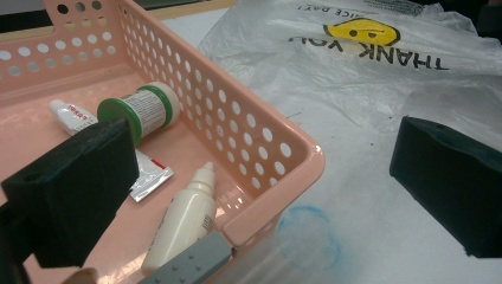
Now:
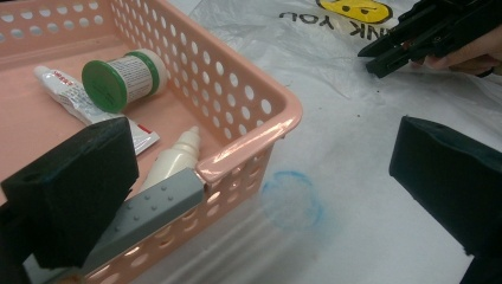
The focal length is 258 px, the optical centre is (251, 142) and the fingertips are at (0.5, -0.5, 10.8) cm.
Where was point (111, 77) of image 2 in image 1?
[126, 114]
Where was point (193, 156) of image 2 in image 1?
[209, 196]
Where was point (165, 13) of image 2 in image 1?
[179, 50]
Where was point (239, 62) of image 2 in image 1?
[257, 104]
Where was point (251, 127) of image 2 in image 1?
[269, 167]
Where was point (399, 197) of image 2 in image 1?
[420, 233]
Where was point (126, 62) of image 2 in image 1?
[140, 97]
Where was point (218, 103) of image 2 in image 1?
[233, 140]
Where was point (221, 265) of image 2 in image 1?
out of view
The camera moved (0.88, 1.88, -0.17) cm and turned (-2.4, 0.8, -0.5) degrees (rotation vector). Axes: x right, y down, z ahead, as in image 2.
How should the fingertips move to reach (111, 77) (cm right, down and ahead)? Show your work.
In image 1: (126, 114)
Lens distortion: small
Without the rotation = (126, 114) rotated by (2.4, -0.8, 0.5) degrees = (121, 102)
Shift in y = 102 − 77 = 25 px
Pixels from centre = 102 − 142 = -40 px
Depth = (focal length × move down − pixels from centre × move ahead) ÷ shift = (258 × 1.88 − (-40) × (-0.17)) ÷ 25 = (485.04 − 6.8) ÷ 25 = 478.24 ÷ 25 = 19.1 cm
Right of the camera = (x − centre x) × depth ÷ focal length = (111 − 251) × 19.1 ÷ 258 = -10.4 cm
Down from the camera = (y − centre y) × depth ÷ focal length = (77 − 142) × 19.1 ÷ 258 = -4.8 cm
Offset = (right, down, depth) − fingertips = (-10.4, -4.8, 19.1) − (0.5, -0.5, 10.8) = (-10.9, -4.3, 8.3) cm
Between the fingers? no
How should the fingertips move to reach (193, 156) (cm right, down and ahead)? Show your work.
In image 1: (209, 196)
Lens distortion: small
Without the rotation = (209, 196) rotated by (2.4, -0.8, 0.5) degrees = (205, 185)
Shift in y = 185 − 156 = 29 px
Pixels from centre = 185 − 142 = 43 px
Depth = (focal length × move down − pixels from centre × move ahead) ÷ shift = (258 × 1.88 − 43 × (-0.17)) ÷ 29 = (485.04 − (-7.31)) ÷ 29 = 492.35 ÷ 29 = 17.0 cm
Right of the camera = (x − centre x) × depth ÷ focal length = (193 − 251) × 17.0 ÷ 258 = -3.8 cm
Down from the camera = (y − centre y) × depth ÷ focal length = (156 − 142) × 17.0 ÷ 258 = 0.9 cm
Offset = (right, down, depth) − fingertips = (-3.8, 0.9, 17.0) − (0.5, -0.5, 10.8) = (-4.3, 1.4, 6.2) cm
Between the fingers? no
